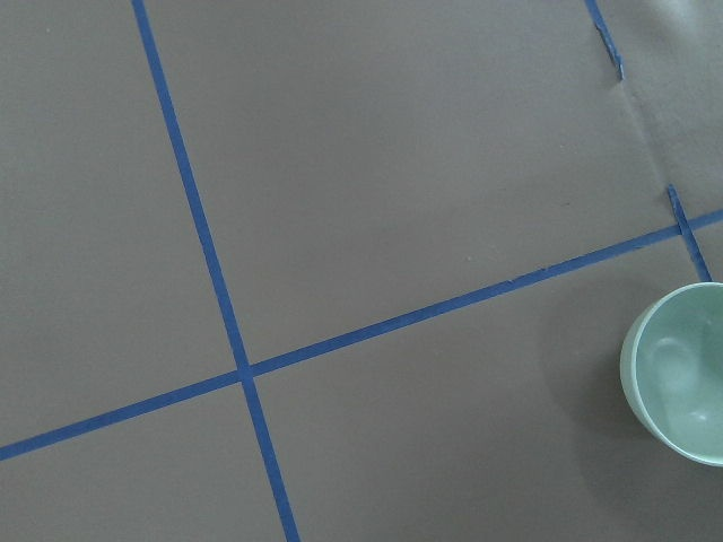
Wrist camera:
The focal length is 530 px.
Estimate the distance from the camera to the spot at x=653, y=323. Measure in inches. Leave out the unit.

17.3

How far away does the spot at x=258, y=145 sit from the point where this was shot (inches)? Leave out the unit.

18.1

distance the spot at x=653, y=323 and the spot at x=146, y=104
Measure in inches. Leave out the unit.

18.6

What distance is the spot at x=146, y=104 from the camera at (inches)? Leave out the unit.

18.1

the spot at x=233, y=181 further than 10 in from cam

Yes

I want to know how far the spot at x=577, y=312 is from the camera. Measure in inches. Leave out the unit.

17.7

the depth at the spot at x=512, y=156 (inches)? Leave out the unit.

18.4

